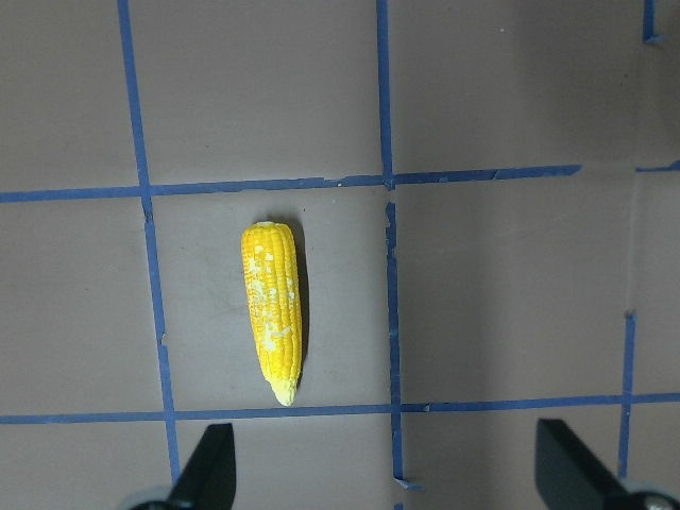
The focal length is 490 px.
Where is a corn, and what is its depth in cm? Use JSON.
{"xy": [268, 247], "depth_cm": 44.4}
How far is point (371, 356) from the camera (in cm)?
51.1
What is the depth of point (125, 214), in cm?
48.9
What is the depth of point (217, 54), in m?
0.46
